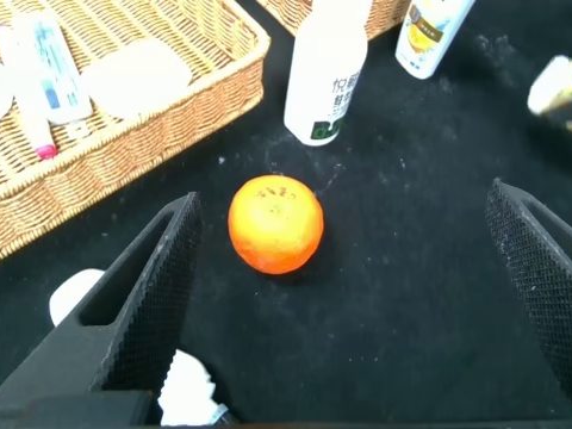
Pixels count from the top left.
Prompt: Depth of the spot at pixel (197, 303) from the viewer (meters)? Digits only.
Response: 0.305

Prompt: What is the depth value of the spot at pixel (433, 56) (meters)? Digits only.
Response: 0.414

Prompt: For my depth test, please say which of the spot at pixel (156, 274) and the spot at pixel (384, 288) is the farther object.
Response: spot at pixel (384, 288)

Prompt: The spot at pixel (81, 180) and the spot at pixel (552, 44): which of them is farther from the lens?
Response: spot at pixel (552, 44)

